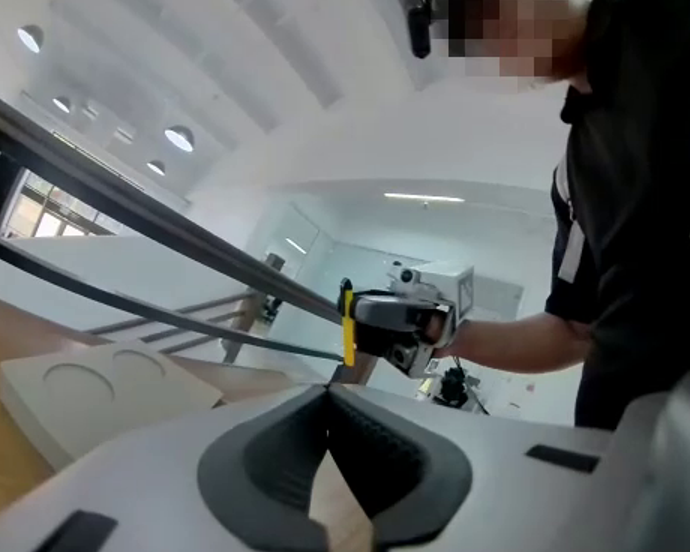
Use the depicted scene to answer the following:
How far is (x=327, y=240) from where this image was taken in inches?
191.68

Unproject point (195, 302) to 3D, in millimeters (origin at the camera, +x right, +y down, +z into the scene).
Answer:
(-1466, 258, 1947)

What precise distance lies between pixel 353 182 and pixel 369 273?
2.259 meters

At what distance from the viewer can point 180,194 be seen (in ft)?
19.220

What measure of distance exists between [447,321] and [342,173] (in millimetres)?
2359

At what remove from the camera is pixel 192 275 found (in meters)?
1.892

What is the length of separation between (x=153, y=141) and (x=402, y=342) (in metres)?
8.042

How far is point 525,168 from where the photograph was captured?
133.9 cm

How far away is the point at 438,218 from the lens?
12.643ft

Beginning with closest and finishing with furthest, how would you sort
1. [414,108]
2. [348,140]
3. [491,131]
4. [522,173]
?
[522,173], [491,131], [414,108], [348,140]

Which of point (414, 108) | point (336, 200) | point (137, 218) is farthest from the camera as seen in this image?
point (336, 200)

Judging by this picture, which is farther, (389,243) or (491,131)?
(389,243)

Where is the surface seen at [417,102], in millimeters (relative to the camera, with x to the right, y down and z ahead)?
(865, -1991, 2198)

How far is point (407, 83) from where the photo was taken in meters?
2.234

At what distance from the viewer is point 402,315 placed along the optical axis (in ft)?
0.825

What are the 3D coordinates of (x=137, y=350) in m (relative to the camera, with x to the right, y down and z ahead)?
(-0.343, 0.124, 0.277)

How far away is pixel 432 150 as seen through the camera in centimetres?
183.2

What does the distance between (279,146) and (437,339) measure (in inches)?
166.31

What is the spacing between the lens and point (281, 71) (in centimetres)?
274.9

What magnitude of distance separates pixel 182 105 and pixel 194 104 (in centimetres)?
39.5

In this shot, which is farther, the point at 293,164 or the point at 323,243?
the point at 323,243

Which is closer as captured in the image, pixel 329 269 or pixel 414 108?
pixel 414 108

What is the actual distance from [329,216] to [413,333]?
4.800m
